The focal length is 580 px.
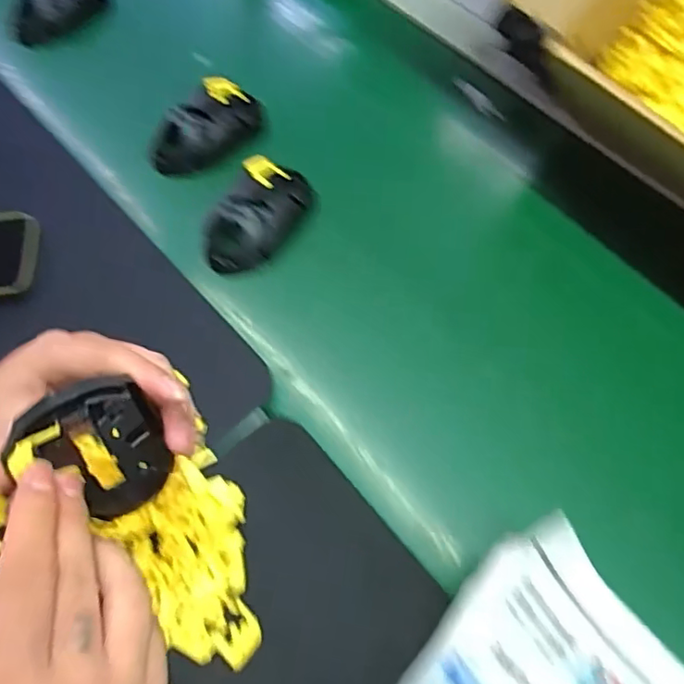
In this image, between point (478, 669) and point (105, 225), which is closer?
point (478, 669)

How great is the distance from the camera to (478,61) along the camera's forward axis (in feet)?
2.002

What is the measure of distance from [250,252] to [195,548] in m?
0.241

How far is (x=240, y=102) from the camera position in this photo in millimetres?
551

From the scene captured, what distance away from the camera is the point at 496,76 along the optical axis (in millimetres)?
600

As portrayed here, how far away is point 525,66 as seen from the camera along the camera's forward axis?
59.0cm

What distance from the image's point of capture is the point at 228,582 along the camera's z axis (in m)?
0.373

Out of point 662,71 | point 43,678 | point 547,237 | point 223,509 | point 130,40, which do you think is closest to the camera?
point 43,678

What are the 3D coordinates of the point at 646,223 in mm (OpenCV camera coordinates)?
(286, -112, 567)

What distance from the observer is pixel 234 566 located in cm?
38.1

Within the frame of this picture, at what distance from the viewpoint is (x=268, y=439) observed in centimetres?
42.6

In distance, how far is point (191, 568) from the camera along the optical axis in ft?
1.225

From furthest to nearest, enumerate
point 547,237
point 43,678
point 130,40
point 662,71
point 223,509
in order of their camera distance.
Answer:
point 130,40 > point 547,237 > point 662,71 > point 223,509 > point 43,678

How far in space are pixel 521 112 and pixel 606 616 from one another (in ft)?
1.502

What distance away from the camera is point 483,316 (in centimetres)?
65.5

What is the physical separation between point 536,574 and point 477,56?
1.670ft

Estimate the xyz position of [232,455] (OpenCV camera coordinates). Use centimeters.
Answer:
(-8.2, 8.5, 42.1)

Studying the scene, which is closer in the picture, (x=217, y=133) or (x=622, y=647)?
(x=622, y=647)

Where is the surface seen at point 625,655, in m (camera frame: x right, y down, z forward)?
(0.174, 0.195, 0.370)

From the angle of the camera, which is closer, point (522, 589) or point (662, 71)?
point (522, 589)

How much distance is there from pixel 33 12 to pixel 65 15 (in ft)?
0.102

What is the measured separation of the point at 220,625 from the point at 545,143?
1.703 ft

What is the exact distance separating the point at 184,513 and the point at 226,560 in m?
0.042
